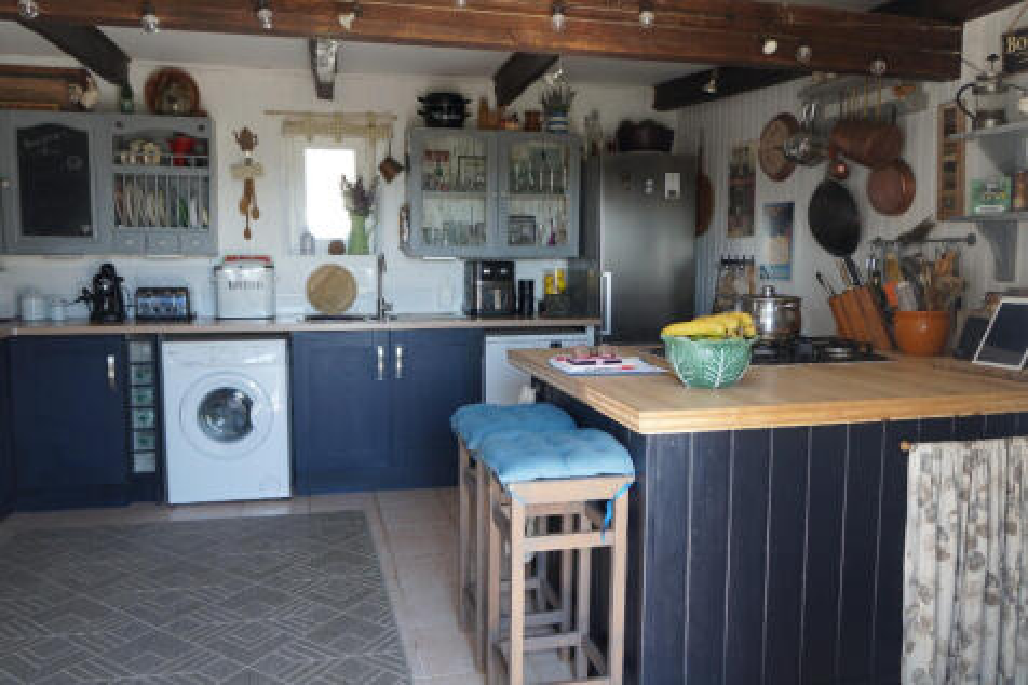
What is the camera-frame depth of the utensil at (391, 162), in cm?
458.5
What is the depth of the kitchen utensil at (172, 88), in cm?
420.6
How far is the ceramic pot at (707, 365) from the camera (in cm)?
216.1
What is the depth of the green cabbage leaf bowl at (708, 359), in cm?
216.1
